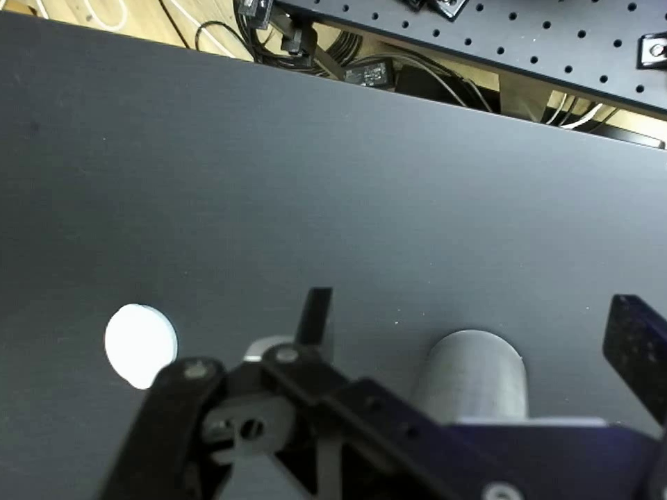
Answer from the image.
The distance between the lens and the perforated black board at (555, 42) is 43.1 centimeters.
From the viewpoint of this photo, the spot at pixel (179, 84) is 55.9 centimeters away.
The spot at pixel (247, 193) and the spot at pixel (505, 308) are 28.6 centimeters apart.
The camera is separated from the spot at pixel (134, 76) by 57.7 centimeters.
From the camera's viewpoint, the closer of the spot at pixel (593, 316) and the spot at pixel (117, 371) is the spot at pixel (593, 316).
